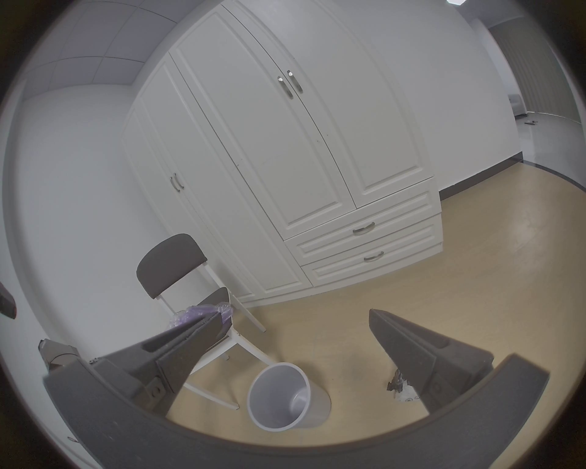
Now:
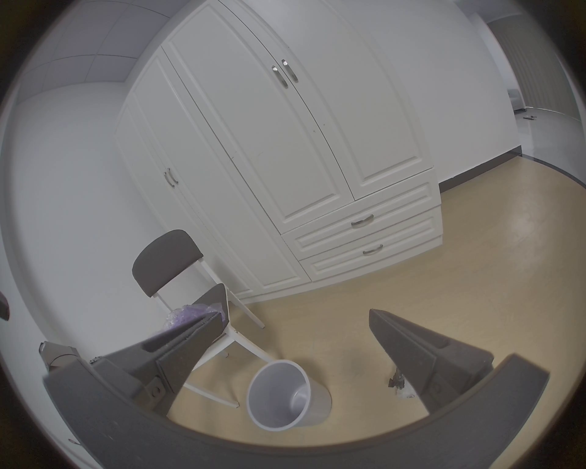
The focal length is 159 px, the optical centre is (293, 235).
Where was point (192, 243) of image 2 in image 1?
[196, 247]
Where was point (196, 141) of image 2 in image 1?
[202, 147]
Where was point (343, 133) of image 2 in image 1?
[345, 143]
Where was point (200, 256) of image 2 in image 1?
[204, 259]
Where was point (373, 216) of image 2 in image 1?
[374, 224]
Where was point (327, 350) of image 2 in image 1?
[327, 354]
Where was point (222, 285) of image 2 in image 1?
[224, 289]
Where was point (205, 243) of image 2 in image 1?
[209, 247]
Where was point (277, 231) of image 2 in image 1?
[280, 237]
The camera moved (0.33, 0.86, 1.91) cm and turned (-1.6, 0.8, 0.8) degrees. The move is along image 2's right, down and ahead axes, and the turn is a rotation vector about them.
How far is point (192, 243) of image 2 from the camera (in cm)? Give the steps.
Match in image 1: (196, 247)
Lens distortion: too large to triangulate
Depth ≈ 69.4 cm
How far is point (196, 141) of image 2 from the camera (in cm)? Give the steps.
Match in image 1: (202, 147)
Lens distortion: too large to triangulate
Depth ≈ 62.9 cm
